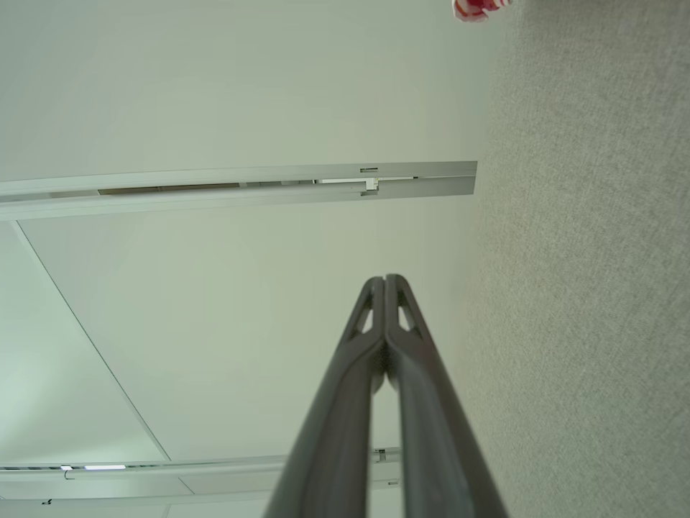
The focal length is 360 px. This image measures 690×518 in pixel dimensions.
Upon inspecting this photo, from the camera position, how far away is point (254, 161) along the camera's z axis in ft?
2.317

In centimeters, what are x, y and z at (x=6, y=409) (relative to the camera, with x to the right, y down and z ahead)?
(-109.2, 48.6, 118.5)

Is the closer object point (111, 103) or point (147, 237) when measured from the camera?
point (111, 103)

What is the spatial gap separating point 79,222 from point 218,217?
11.94 inches

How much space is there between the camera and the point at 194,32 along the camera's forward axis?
0.590m

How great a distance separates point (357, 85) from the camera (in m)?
0.620

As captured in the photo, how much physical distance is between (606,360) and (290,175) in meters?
0.635

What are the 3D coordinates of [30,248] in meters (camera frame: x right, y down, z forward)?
(-0.706, -0.023, 0.838)

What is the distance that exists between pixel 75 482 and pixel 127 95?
5.082 feet

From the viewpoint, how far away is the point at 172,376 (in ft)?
3.497

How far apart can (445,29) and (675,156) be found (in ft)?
1.808

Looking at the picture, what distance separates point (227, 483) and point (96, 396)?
24.03 inches

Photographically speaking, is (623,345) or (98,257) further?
(98,257)

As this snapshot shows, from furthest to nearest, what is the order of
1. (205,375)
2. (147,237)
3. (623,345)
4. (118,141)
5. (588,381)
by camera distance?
(205,375), (147,237), (118,141), (588,381), (623,345)

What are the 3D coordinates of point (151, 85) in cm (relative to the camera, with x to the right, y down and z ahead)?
(-33.4, -30.2, 63.8)

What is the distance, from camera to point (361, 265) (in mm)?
834

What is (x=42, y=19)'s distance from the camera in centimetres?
58.9

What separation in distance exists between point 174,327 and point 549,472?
92.8 centimetres

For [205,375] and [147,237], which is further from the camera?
[205,375]

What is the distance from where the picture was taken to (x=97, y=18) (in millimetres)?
585

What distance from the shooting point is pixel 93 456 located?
1.330m

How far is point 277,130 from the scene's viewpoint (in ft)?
2.200

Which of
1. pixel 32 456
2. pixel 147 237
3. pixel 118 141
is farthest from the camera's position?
pixel 32 456
